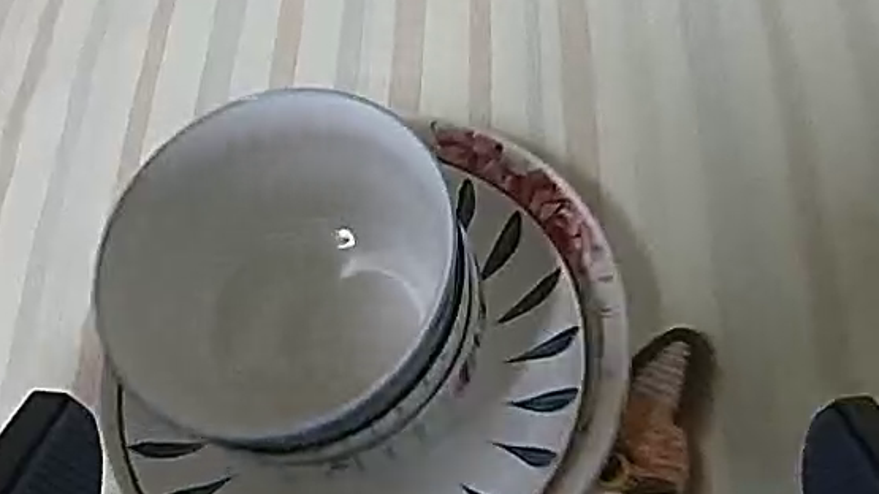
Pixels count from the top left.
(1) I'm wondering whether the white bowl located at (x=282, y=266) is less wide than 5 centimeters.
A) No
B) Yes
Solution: A) No
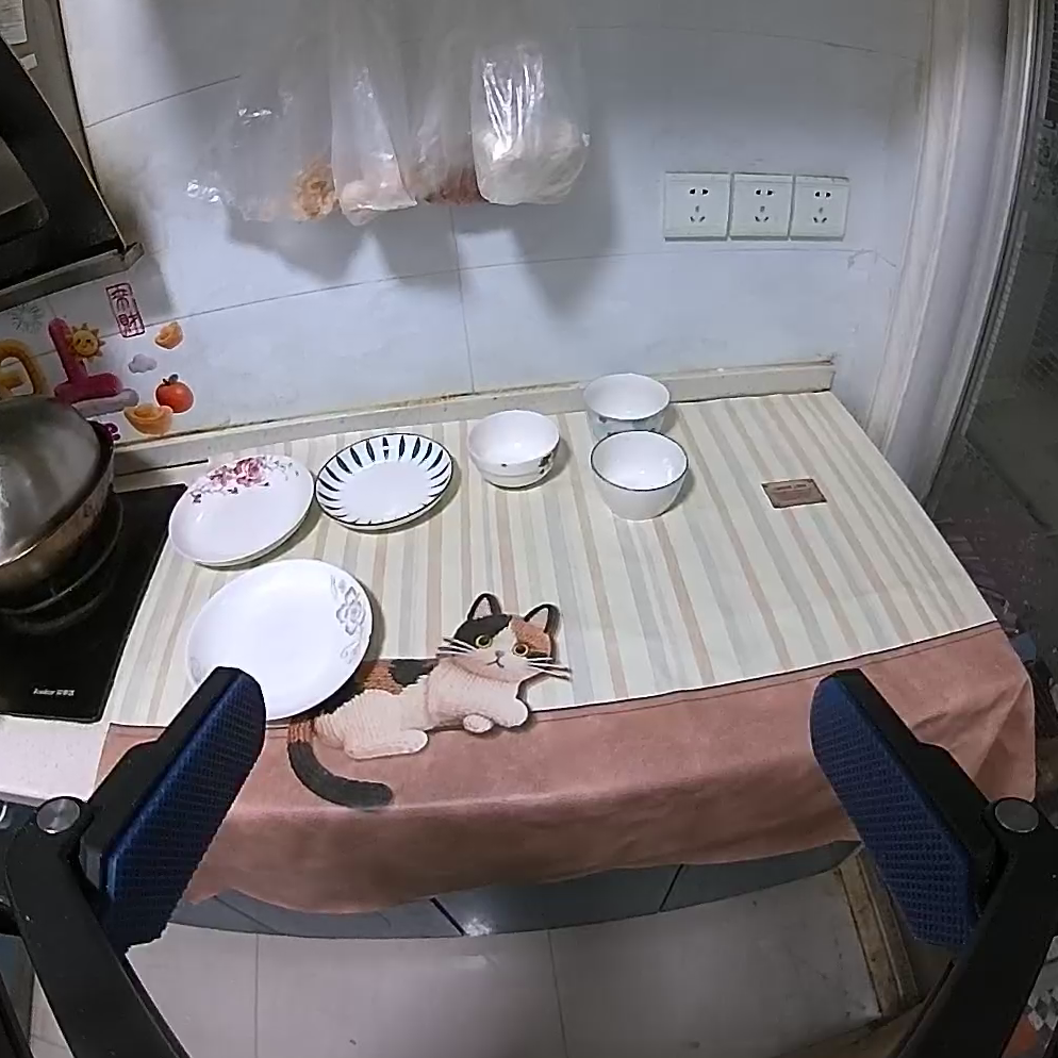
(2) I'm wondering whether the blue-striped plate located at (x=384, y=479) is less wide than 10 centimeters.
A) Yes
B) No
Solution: B) No
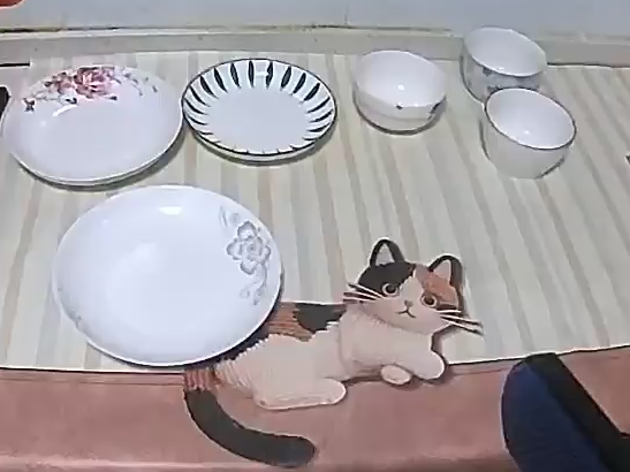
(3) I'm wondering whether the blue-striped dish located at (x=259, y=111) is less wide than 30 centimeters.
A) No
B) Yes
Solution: B) Yes
